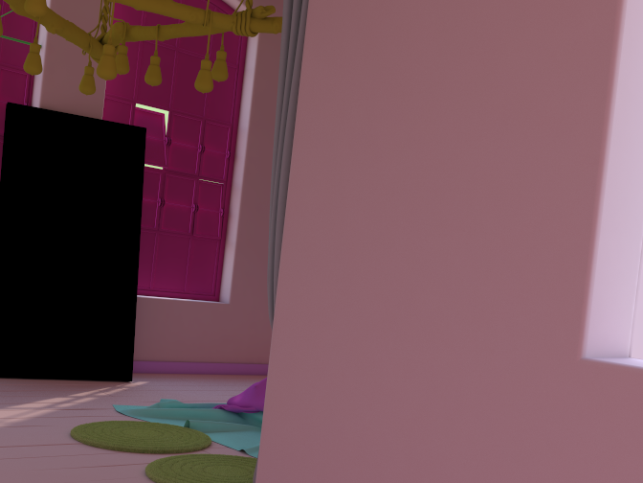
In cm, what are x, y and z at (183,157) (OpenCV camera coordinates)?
(-133, -80, 837)

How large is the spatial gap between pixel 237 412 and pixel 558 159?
13.0 feet

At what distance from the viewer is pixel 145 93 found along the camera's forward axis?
8117 millimetres

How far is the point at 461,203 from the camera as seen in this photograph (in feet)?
8.58

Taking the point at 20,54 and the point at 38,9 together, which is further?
the point at 20,54

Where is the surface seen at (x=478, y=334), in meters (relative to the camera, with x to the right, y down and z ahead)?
(0.47, 0.28, 2.50)

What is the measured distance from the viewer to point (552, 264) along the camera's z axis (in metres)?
2.32

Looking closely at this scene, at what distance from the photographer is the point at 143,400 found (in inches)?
252

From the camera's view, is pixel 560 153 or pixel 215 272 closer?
pixel 560 153

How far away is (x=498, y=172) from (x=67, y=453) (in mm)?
2982

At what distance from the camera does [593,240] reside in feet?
7.32

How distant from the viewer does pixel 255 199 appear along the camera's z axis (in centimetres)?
865

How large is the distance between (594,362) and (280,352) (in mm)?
1390

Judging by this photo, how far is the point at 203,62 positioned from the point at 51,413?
2.47 metres

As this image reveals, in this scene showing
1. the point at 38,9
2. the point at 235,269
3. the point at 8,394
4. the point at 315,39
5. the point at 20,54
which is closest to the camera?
the point at 315,39

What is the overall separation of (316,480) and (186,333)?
5347 millimetres

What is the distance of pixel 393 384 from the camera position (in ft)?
9.03

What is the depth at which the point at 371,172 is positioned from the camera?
2962 mm

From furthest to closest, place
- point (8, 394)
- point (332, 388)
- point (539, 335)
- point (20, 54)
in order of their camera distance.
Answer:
point (20, 54), point (8, 394), point (332, 388), point (539, 335)

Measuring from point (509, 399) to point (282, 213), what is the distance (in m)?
1.36

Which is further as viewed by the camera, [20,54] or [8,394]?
[20,54]

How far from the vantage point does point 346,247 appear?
9.91 ft

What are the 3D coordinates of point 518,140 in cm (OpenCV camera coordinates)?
(57, -29, 247)
